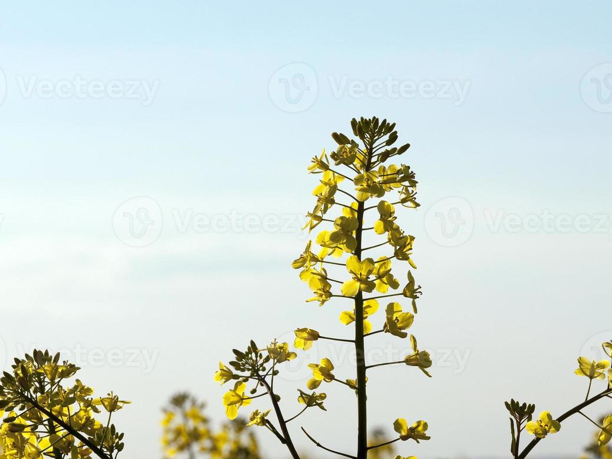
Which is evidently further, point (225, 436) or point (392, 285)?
point (225, 436)

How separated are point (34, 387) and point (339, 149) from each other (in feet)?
5.15

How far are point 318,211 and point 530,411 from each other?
3.65ft

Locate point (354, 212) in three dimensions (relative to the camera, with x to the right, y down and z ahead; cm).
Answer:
(19, -7, 348)

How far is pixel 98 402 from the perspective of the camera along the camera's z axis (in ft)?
12.7

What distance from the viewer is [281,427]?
3.31 meters

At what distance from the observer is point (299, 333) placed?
353cm

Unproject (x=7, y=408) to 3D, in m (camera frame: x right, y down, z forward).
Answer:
(-1.16, 0.69, 3.55)

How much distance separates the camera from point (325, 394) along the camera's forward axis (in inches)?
135

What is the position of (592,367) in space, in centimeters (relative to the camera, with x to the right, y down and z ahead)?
(112, 54, 345)

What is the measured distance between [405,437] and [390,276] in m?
0.64

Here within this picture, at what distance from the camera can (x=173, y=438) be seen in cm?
1007

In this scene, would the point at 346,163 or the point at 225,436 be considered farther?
the point at 225,436

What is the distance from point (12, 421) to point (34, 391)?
14cm

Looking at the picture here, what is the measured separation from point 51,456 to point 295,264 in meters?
1.27

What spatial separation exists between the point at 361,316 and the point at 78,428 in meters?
1.30

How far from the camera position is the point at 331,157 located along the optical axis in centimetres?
359

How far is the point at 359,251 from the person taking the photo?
11.4ft

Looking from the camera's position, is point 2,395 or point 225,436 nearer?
point 2,395

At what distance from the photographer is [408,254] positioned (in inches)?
135

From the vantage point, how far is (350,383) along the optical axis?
10.9 feet
